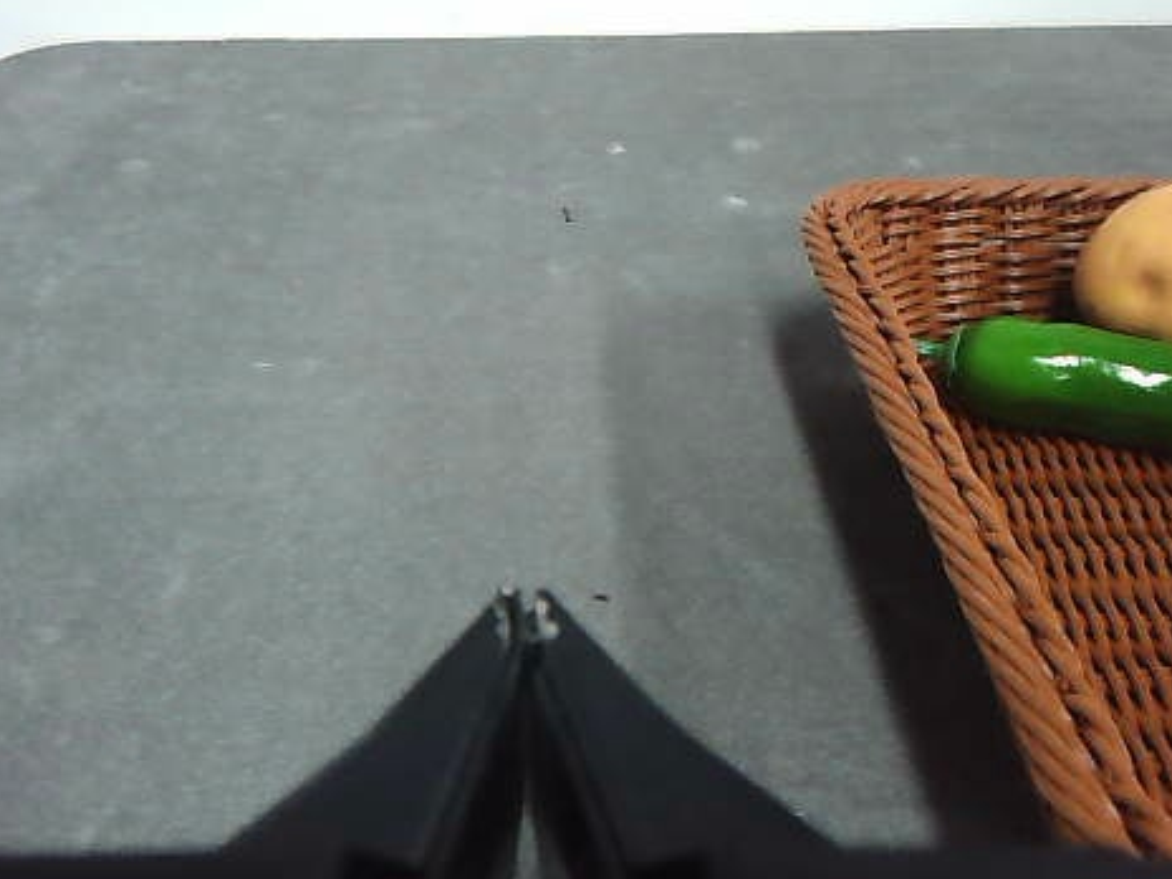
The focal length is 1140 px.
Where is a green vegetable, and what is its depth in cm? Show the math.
Location: (1057, 377)
Opposite edges: (1111, 439), (1133, 336)
Size in the image = √((1133 − 1111)² + (439 − 336)²) = 105 px
True size ≈ 3.1 cm
Depth = focal length × true size ÷ size in the image = 1140 × 3.1 ÷ 105 = 33.7 cm
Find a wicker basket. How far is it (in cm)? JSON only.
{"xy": [1130, 584], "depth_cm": 29.6}
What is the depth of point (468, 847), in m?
0.09
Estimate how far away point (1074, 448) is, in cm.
34.6
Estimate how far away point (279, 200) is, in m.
0.53
